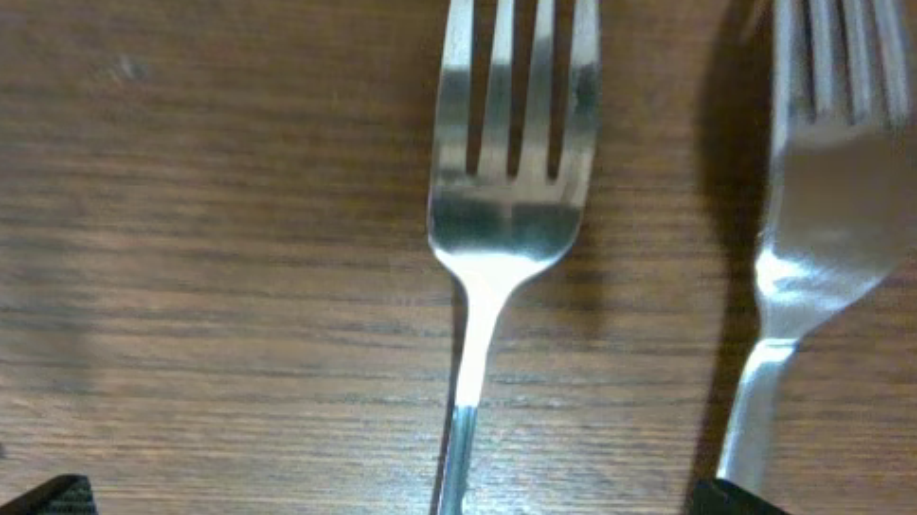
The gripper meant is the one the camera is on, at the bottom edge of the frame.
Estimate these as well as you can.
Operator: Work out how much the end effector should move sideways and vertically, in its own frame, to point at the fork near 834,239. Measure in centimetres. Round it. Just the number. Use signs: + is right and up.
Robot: 7, 4
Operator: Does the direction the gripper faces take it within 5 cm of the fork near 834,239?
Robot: no
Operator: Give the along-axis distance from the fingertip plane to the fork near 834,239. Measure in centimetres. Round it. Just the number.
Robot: 2
